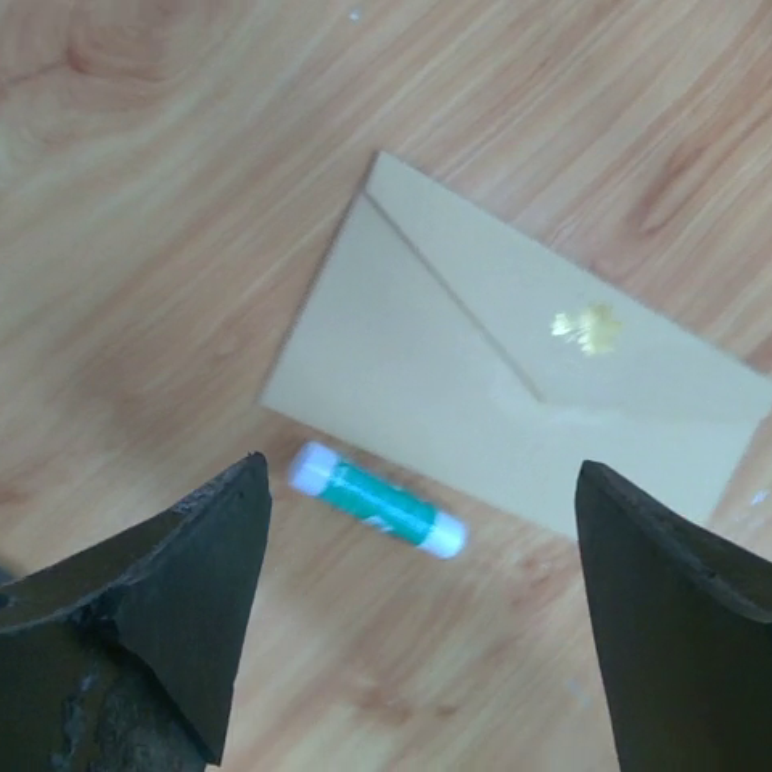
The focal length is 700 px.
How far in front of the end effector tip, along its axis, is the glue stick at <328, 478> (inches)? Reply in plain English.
The axial distance from the jaws to the glue stick at <328, 478> is 2.5 inches.
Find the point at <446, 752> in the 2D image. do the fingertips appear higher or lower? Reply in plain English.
In the 2D image, the fingertips appear higher than the point at <446, 752>.
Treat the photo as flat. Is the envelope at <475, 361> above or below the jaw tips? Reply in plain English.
The envelope at <475, 361> appears above the jaw tips in the photo.
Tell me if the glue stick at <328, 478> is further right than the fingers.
No
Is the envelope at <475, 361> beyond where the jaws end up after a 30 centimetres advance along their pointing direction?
No
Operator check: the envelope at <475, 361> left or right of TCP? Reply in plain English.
To grasp the envelope at <475, 361>, the jaws have to slide right.
